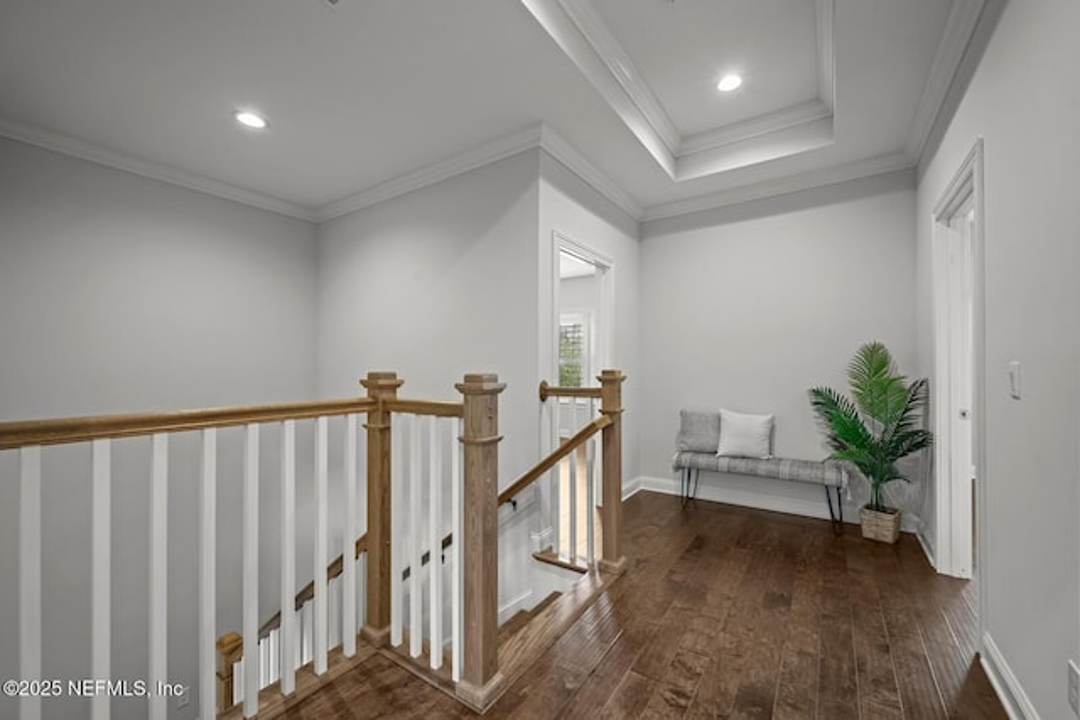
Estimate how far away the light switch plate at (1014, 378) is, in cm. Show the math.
Edge pixels: (1014, 361), (1015, 400)
Real size ≈ 13.5 cm
Size in pixels = √((1015 - 1014)² + (400 - 361)²) = 39 px
Focal length ≈ 440 px
Distance from the camera = focal length × real size / size in pixels = 440 × 13.5 / 39 = 152.3 cm
